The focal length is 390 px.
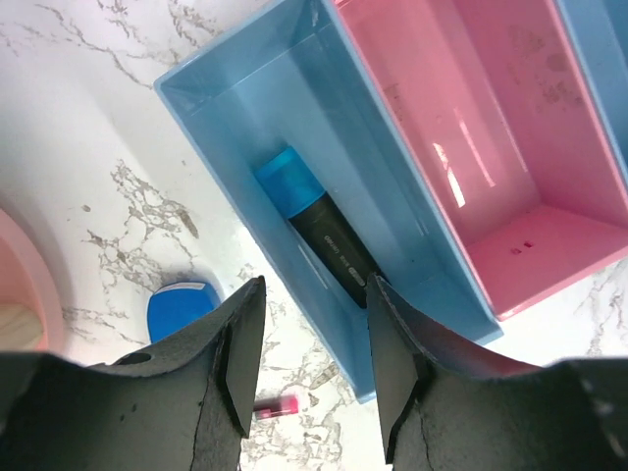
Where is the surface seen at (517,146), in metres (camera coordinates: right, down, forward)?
(0.117, -0.053, 0.226)

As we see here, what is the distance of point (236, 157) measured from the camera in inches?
8.05

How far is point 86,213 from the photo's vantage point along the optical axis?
0.757 feet

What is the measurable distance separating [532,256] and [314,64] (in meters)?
0.154

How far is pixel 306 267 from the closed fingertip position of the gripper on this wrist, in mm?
69

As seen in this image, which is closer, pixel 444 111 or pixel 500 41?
pixel 500 41

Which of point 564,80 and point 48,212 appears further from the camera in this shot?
point 48,212

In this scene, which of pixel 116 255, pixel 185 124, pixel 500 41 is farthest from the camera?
pixel 116 255

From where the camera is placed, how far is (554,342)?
26.3 centimetres

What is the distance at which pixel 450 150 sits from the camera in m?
0.227

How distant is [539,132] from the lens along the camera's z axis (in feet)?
0.648

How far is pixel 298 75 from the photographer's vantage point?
214mm

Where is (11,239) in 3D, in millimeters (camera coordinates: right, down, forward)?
(-167, 2, 206)

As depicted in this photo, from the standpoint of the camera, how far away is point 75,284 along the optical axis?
241 millimetres

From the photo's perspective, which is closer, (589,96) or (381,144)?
(589,96)

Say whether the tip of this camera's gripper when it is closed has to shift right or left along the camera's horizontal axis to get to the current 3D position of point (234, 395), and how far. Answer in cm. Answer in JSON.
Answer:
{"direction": "left", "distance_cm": 1.9}

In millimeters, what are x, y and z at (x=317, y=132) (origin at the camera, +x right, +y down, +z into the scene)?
(-1, -60, 222)

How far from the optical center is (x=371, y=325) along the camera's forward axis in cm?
13.6

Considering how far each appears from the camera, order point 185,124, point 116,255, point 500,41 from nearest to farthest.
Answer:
point 185,124 → point 500,41 → point 116,255

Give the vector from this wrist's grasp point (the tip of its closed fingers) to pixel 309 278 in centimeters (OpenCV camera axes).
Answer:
(-0.4, 0.4, 6.3)

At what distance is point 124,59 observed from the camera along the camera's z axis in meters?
0.211

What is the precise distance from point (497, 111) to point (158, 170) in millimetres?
201

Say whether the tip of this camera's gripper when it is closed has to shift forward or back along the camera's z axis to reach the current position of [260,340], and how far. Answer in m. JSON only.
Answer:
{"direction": "back", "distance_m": 0.018}

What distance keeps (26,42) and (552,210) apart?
0.308 metres

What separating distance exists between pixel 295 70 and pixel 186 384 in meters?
0.191

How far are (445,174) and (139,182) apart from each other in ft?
0.599

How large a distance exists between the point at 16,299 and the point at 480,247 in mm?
268
